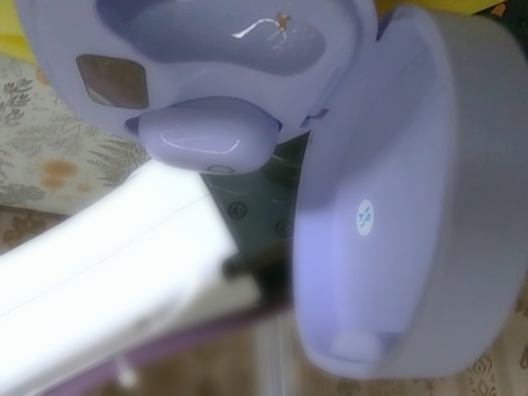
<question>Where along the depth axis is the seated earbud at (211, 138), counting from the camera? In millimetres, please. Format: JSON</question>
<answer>{"estimate_mm": 82}</answer>
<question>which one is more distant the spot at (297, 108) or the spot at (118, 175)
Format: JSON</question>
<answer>{"estimate": "spot at (118, 175)"}</answer>
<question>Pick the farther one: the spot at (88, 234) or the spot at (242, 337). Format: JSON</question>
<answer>{"estimate": "spot at (242, 337)"}</answer>
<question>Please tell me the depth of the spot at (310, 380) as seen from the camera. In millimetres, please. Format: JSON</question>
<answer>{"estimate_mm": 840}</answer>
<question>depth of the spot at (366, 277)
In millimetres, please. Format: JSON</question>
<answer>{"estimate_mm": 84}</answer>
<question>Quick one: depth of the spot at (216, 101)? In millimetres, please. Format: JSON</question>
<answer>{"estimate_mm": 80}</answer>
